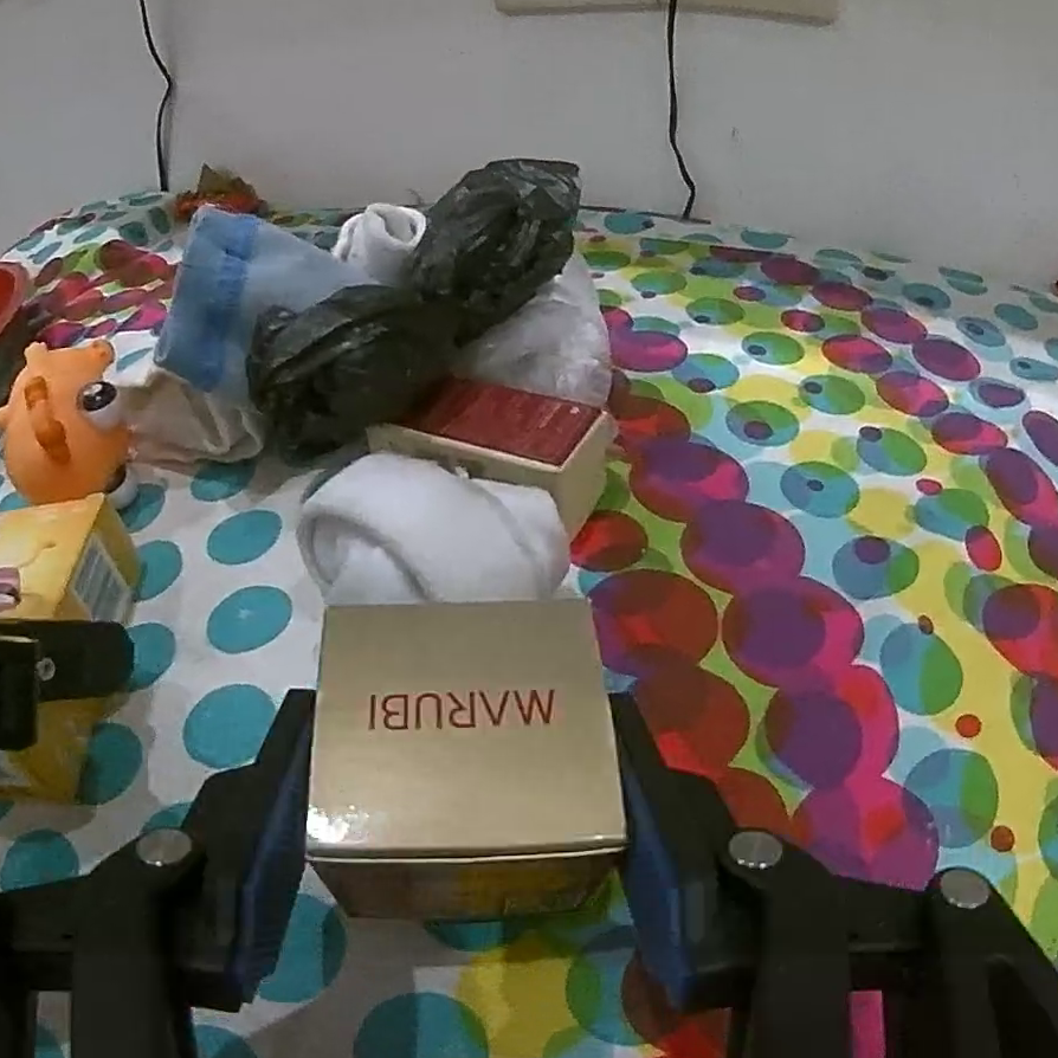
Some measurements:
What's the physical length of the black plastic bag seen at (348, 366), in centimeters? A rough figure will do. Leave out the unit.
6
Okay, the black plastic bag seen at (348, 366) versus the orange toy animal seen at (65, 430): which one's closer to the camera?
black plastic bag
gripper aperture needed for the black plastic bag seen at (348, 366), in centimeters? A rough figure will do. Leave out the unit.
4
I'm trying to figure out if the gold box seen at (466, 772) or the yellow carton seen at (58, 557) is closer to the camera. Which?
gold box
